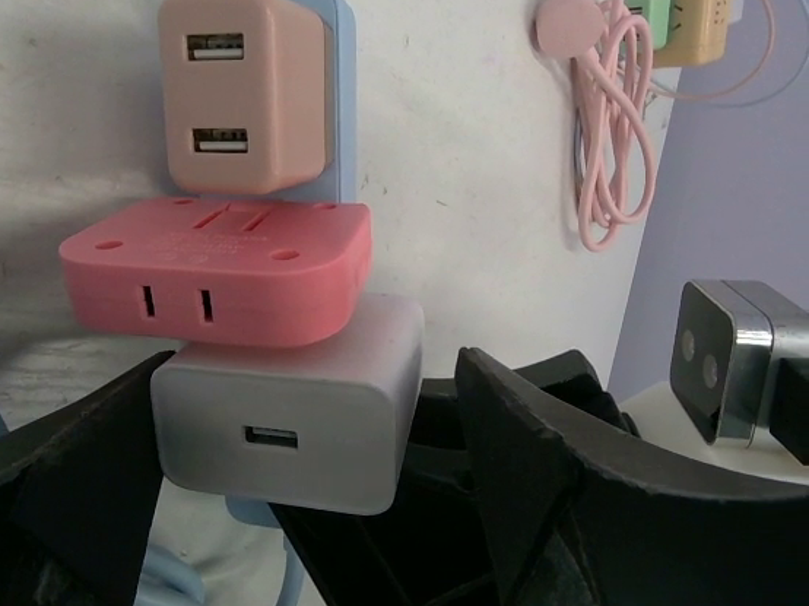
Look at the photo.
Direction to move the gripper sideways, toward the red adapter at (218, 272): left.
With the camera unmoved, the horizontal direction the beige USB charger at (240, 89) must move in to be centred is right.
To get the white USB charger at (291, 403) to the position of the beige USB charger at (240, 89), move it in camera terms 1.1 cm to the left, 6.3 cm up and 0.1 cm forward.
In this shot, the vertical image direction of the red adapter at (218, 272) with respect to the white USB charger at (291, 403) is up.
